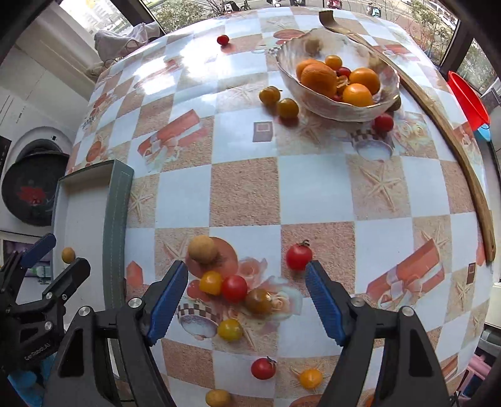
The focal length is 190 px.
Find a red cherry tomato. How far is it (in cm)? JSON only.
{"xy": [234, 289], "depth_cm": 14.7}
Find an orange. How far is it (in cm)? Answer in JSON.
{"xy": [366, 77], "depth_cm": 13.1}
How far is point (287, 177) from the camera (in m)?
0.170
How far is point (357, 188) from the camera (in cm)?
15.3
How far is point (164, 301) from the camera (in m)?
0.075
